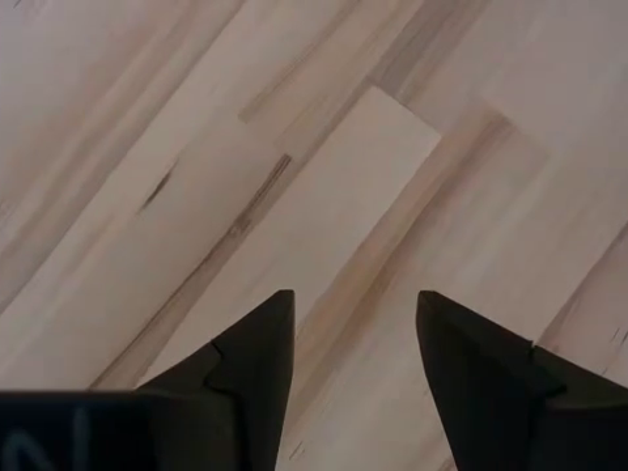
Give me the range from the camera to pixel (420, 267).
0.197 m
Pixel (293, 285) — depth?
0.197 m
How far away does pixel (407, 107) sit from the point where this was shot?
0.199 m
Tell me the distance from the viewpoint to pixel (569, 29).
0.199 m
Does pixel (421, 28) sit beyond the 0.1 m mark from the camera? (yes/no)
Yes
Need depth of pixel (241, 106) from the camera.
0.199 m
Please tell me the depth of pixel (266, 122) as seen from the camera.
0.199 m
